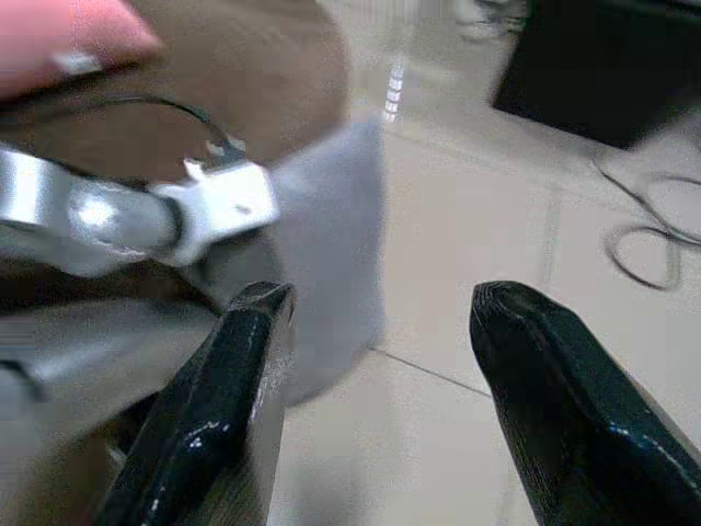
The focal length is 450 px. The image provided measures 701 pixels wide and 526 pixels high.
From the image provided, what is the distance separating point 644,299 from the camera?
84.3cm

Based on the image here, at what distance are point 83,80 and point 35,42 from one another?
0.051 meters

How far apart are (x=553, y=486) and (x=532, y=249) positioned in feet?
2.867

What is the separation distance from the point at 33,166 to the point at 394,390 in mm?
584

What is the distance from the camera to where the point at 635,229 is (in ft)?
3.032

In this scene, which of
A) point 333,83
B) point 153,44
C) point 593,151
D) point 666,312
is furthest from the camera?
point 593,151

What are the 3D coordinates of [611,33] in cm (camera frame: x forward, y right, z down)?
(91.2, 53.7, -46.0)

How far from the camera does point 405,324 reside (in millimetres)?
772

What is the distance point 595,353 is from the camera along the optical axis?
0.219 ft

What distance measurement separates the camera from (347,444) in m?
0.668

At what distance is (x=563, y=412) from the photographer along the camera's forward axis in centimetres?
6.3

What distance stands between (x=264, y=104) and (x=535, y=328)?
0.469m

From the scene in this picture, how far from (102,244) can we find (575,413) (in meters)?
0.307

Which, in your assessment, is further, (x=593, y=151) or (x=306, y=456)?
(x=593, y=151)

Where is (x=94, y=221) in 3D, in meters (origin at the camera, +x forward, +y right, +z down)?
(0.288, -0.165, -0.023)

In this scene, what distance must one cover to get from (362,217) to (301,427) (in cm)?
36.4

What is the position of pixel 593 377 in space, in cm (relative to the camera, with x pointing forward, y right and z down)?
(6.3, 3.4, 1.7)

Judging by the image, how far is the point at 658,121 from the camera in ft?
3.312

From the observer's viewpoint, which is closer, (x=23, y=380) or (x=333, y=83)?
(x=23, y=380)

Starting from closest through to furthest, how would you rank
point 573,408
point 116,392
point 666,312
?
point 573,408 < point 116,392 < point 666,312

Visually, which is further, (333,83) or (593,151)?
(593,151)

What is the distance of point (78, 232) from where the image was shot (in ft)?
0.925

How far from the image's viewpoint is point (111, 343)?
0.360 metres
